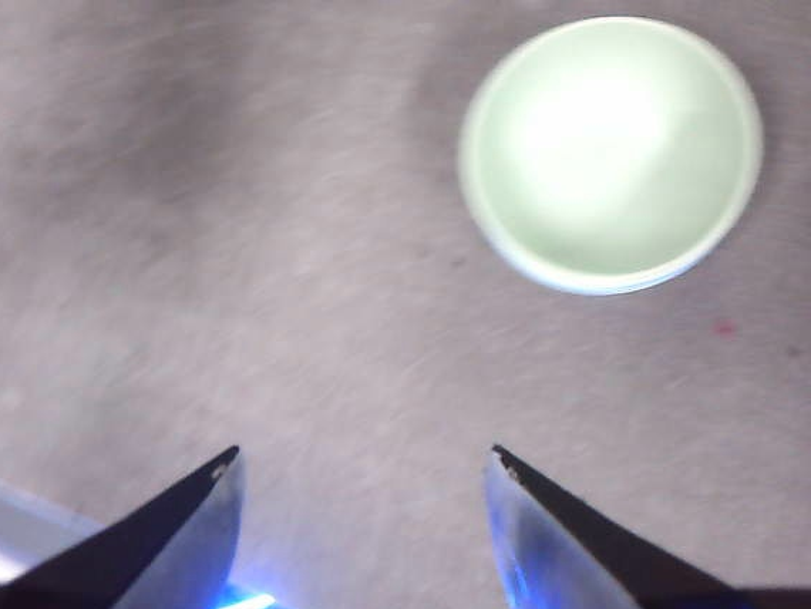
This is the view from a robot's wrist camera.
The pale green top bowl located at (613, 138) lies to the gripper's right.
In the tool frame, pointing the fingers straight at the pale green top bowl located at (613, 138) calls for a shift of 14.6 cm right and 4.5 cm up.
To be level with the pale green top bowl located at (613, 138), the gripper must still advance 28.0 cm.
